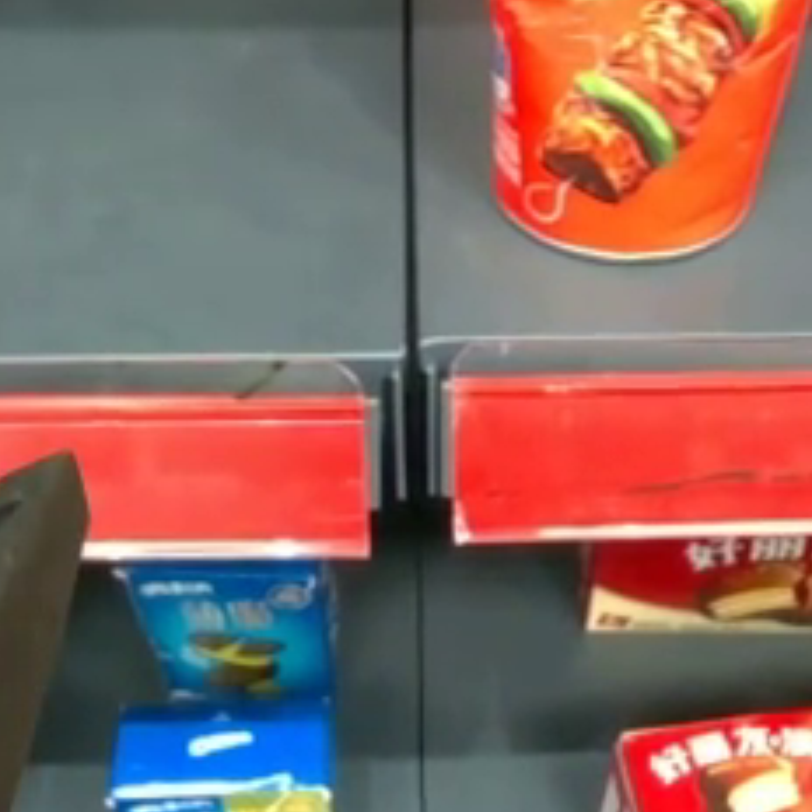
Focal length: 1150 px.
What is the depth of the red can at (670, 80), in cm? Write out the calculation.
Actual size ≈ 7.2 cm
Endpoints: (502, 80), (789, 80)
Size in the image = 789 − 502 = 287 px
Depth = focal length × actual size ÷ size in the image = 1150 × 7.2 ÷ 287 = 28.9 cm
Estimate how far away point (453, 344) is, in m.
0.286
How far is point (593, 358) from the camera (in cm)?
28.9
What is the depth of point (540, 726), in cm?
65.8
